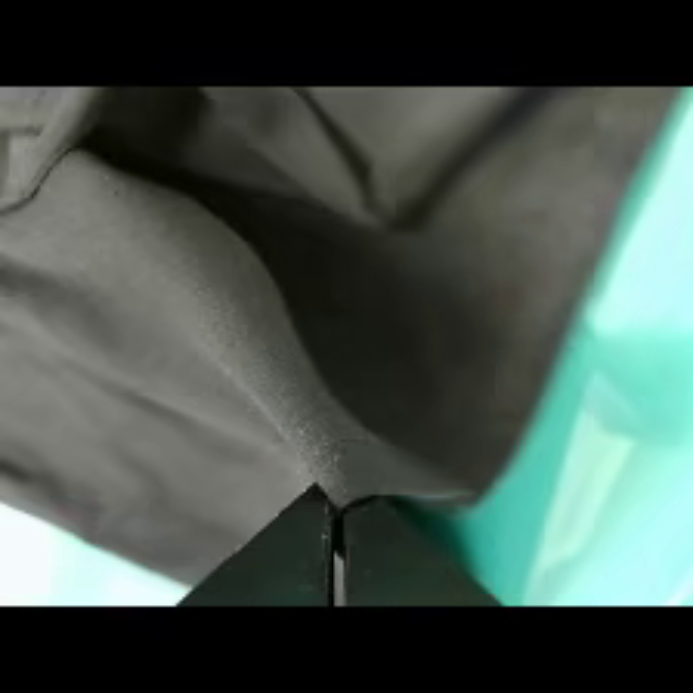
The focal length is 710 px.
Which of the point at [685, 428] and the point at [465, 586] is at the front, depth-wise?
the point at [465, 586]
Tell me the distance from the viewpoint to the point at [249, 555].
0.122 m
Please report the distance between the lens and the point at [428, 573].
0.116 m
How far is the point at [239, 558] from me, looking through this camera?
0.118 m
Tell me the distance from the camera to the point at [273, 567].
0.116 m
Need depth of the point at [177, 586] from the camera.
0.320 m
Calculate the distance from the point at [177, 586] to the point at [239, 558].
0.216 m
